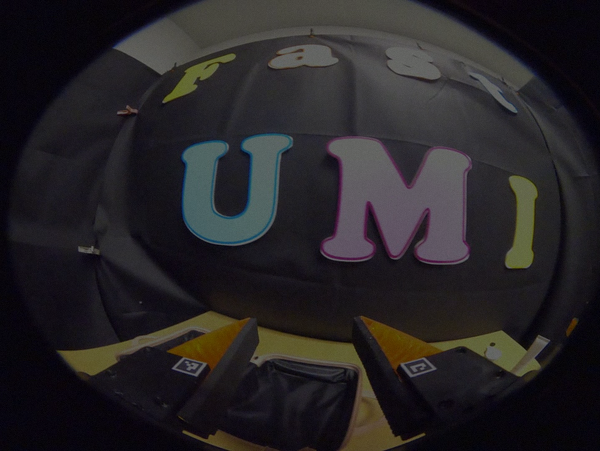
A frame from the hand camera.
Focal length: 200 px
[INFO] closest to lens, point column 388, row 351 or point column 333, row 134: point column 388, row 351
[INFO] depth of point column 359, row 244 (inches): 16.2
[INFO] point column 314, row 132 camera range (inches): 17.0
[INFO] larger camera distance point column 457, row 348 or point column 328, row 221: point column 328, row 221
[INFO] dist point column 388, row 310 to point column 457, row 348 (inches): 16.9
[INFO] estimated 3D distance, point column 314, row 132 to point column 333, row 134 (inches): 1.7
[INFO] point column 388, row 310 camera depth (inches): 16.8
